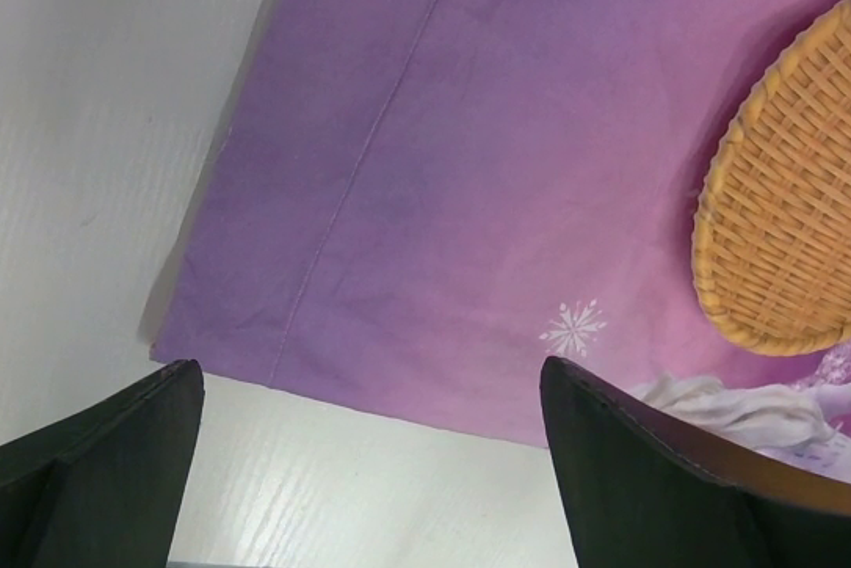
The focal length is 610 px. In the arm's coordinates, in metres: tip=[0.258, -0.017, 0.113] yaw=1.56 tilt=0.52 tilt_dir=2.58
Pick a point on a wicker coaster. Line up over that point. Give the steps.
Wicker coaster: pixel (776, 220)
Where the gripper would land: (298, 243)
Error right in the image: about 0.228 m
Error up in the image: about -0.011 m (measured in the arm's xy plane; from this camera angle, the point appears above the landing spot)
Image right, in the arm's axes = (cos(yaw), sin(yaw)) = (cos(1.56), sin(1.56)) = (0.011, 1.000)
Image up, in the arm's axes = (-sin(yaw), cos(yaw)) = (-1.000, 0.011)
Move = error right * image right + error up * image up = 0.228 * (0.011, 1.000) + (-0.011) * (-1.000, 0.011) = (0.014, 0.228) m
New position = tip + move = (0.258, -0.017) + (0.014, 0.228) = (0.272, 0.211) m
Length of the move = sqrt(0.014^2 + 0.228^2) = 0.228 m
Lined up before moving (within 0.02 m)? 0.228 >= 0.02, so no
